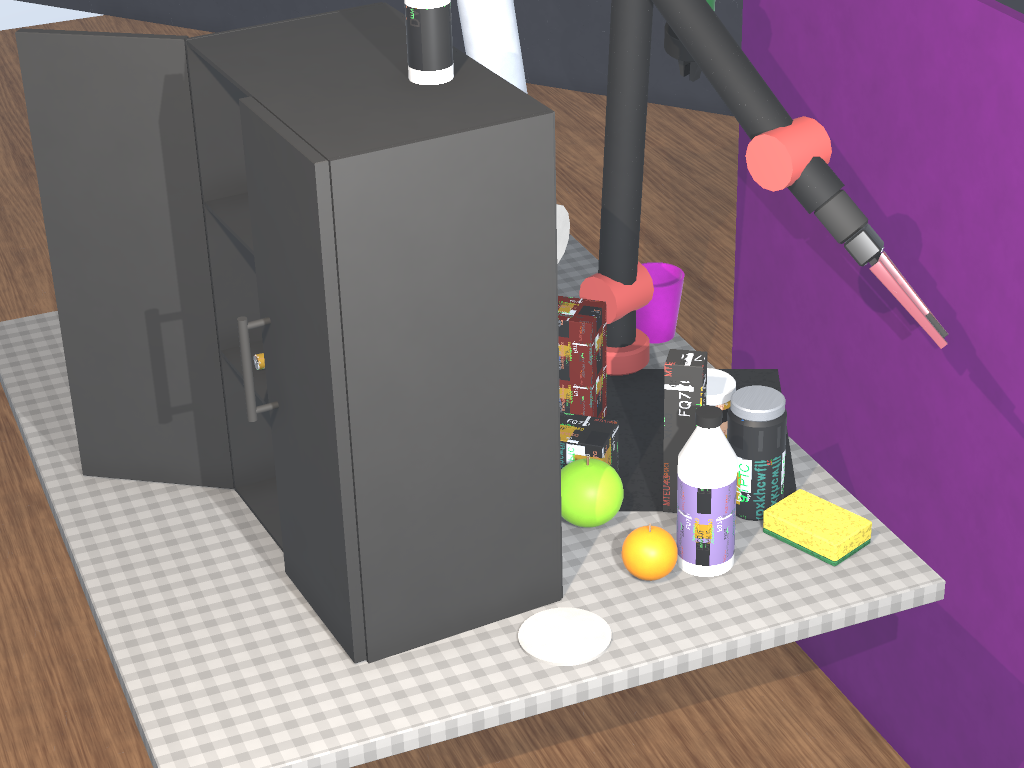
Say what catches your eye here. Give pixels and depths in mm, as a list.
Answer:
- cup [661,303]: 2731 mm
- box [680,412]: 2315 mm

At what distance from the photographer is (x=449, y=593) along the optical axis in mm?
2153

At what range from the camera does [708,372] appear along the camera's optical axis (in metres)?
2.426

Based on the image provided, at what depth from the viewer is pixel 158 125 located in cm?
223.3

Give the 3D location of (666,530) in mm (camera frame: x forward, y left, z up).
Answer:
(2354, -184, -174)

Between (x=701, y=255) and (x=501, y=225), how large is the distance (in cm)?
289.8

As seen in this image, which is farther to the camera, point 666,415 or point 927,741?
point 927,741

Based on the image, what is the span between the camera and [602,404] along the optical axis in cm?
256.9

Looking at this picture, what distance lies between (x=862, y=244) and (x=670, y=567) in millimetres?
429

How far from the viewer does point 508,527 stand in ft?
7.062

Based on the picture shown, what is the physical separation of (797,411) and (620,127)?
89.4cm

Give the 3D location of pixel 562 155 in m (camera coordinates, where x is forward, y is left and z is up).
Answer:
(5.416, -0.138, 0.624)

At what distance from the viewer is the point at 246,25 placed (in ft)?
20.744

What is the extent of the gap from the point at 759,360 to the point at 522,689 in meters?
1.374

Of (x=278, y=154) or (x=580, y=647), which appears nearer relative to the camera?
(x=278, y=154)

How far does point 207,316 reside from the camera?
7.686ft

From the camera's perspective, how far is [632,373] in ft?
8.836

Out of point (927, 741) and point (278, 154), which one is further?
point (927, 741)
